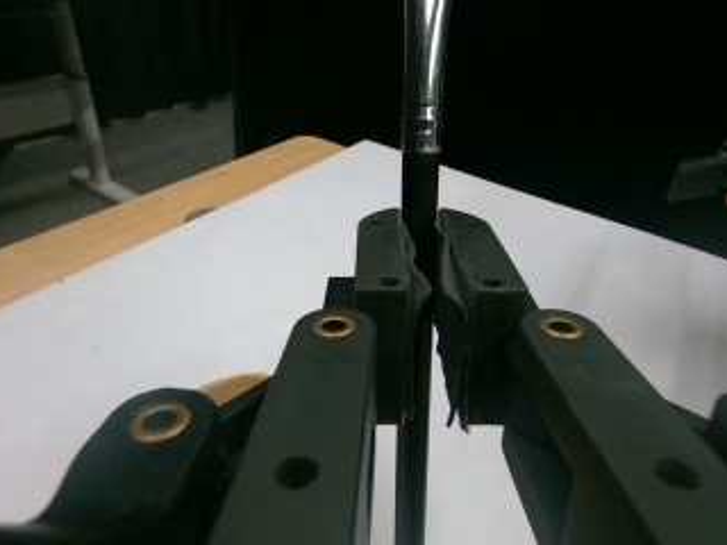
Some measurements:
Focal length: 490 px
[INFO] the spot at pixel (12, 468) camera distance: 24 centimetres
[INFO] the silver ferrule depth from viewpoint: 10 centimetres
